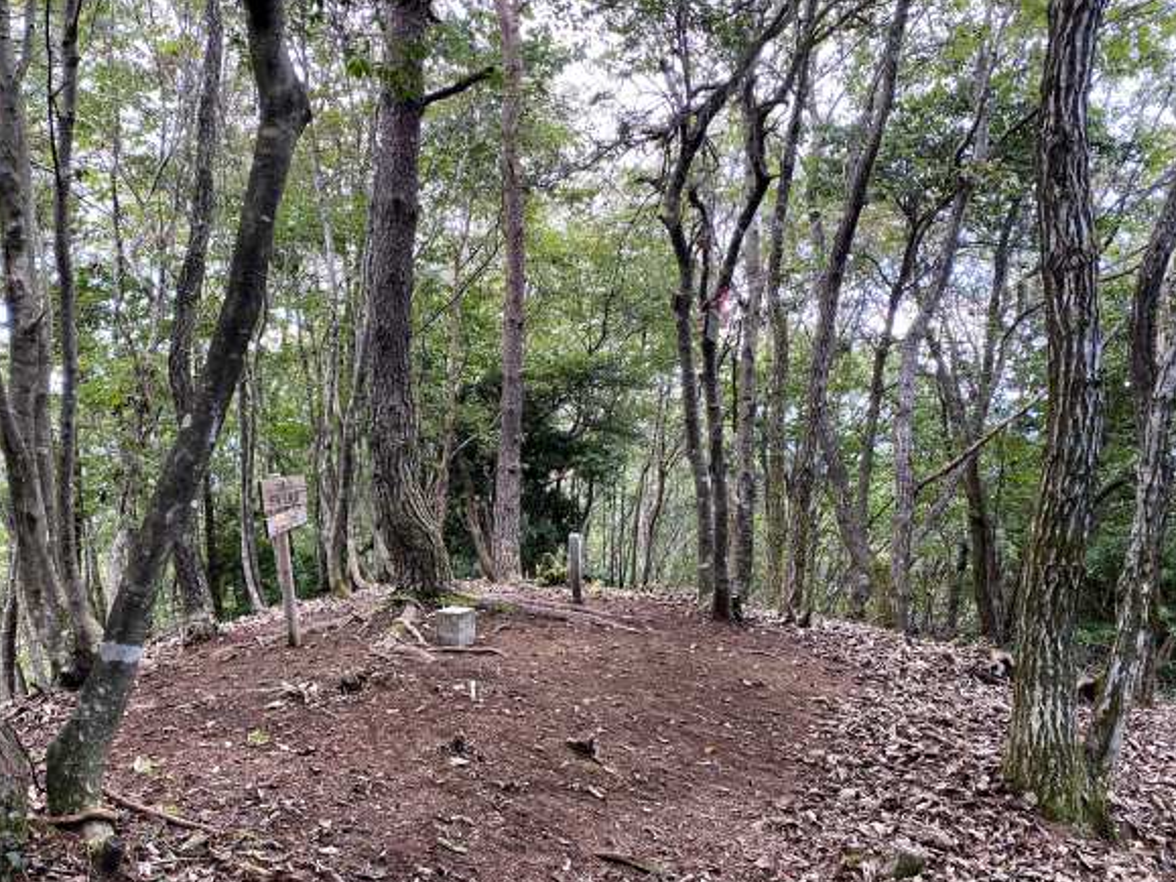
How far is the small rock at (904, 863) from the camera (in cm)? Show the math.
Edge pixels: (883, 864), (925, 864)
Physical size ≈ 20.0 cm
Size in the image = 925 − 883 = 42 px
Focal length ≈ 710 px
Depth = focal length × physical size ÷ size in the image = 710 × 20.0 ÷ 42 = 338.1 cm
